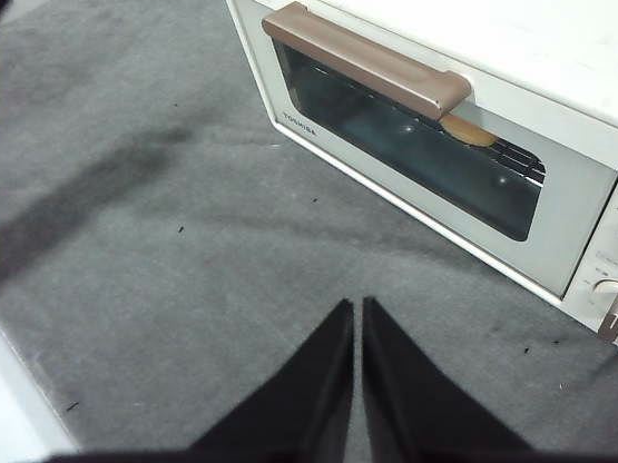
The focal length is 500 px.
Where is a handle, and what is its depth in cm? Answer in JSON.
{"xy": [429, 90], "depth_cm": 25.0}
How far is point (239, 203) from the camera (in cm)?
47.3
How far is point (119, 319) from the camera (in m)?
0.41
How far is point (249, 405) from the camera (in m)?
0.08
